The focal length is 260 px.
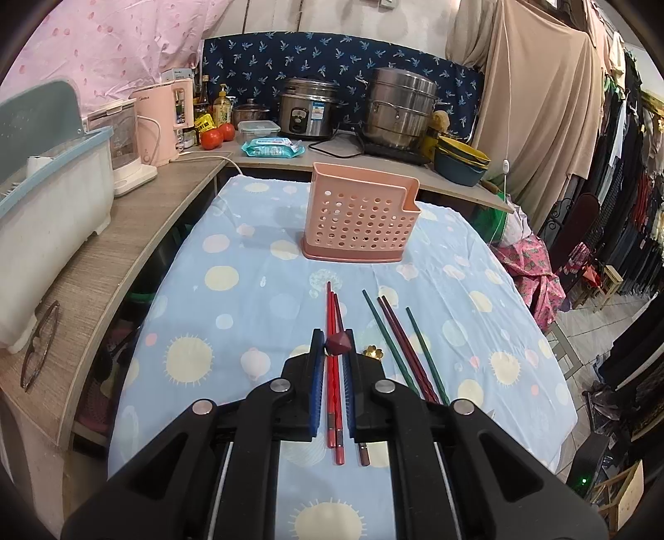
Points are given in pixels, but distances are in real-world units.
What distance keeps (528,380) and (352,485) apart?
1.055 feet

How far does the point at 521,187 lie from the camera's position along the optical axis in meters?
1.151

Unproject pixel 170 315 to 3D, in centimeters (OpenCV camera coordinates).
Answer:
(-21.8, 6.2, 28.9)

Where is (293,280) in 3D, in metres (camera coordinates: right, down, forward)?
(-0.059, 0.017, 0.378)

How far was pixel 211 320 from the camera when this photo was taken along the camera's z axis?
30.0 centimetres

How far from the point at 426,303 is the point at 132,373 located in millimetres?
434

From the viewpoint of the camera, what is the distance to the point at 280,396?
0.066 metres

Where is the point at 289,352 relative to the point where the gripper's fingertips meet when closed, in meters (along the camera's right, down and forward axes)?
(-0.051, 0.065, 0.160)

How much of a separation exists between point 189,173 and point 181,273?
322 mm

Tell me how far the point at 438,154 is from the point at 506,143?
554 millimetres

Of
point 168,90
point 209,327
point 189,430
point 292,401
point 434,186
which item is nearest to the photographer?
point 189,430

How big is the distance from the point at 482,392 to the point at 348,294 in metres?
0.247

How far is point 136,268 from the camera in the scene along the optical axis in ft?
0.943

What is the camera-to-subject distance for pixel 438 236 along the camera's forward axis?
56.6 cm

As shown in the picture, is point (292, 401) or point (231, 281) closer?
point (292, 401)

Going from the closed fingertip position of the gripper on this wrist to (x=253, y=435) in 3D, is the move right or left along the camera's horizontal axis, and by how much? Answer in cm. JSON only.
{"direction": "left", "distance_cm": 1.9}

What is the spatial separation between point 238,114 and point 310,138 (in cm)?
38.0

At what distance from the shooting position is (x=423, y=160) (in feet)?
3.000

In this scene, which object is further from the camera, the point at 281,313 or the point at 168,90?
the point at 168,90

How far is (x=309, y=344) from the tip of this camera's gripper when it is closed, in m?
0.186

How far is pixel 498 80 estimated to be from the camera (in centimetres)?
80.1

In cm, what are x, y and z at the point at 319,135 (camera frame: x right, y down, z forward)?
(-5.5, -54.4, 93.8)

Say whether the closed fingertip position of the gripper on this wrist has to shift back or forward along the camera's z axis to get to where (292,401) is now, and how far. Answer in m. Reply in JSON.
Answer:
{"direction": "back", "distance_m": 0.062}

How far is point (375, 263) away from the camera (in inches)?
17.42

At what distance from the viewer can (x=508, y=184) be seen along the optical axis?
1209 millimetres

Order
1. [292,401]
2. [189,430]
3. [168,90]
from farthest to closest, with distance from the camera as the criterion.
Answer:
1. [168,90]
2. [292,401]
3. [189,430]

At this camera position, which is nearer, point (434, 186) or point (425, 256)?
point (425, 256)
